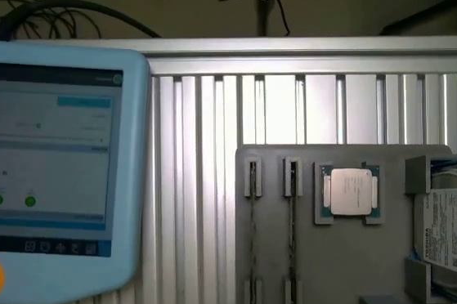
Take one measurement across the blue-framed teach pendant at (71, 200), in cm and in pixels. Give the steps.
Real span ≈ 22.2 cm
Edges: (71, 46), (71, 301)
Span in the image = 301 − 46 = 255 px
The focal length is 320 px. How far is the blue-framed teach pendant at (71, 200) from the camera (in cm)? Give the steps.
Depth = focal length × real span / span in the image = 320 × 22.2 / 255 = 27.9 cm
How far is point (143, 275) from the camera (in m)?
0.31
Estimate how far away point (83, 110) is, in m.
0.28
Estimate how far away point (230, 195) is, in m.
0.31
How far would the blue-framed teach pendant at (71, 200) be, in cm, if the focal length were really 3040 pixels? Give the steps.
Depth = focal length × real span / span in the image = 3040 × 22.2 / 255 = 264.7 cm
